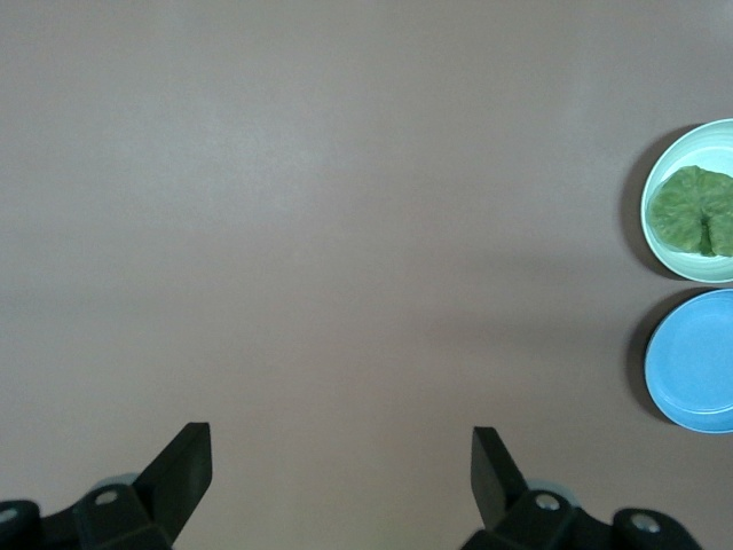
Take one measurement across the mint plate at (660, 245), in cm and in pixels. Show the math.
True size ≈ 17.8 cm
Edge pixels: (686, 134), (686, 277)
Apparent size = 277 - 134 = 143 px
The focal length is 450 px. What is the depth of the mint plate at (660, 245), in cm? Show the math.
Distance from the camera = focal length × true size / apparent size = 450 × 17.8 / 143 = 56.0 cm
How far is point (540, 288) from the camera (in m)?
0.593
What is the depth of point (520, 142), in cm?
56.2
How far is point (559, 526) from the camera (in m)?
0.096
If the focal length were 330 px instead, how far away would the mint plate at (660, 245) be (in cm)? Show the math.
Distance from the camera = focal length × true size / apparent size = 330 × 17.8 / 143 = 41.1 cm
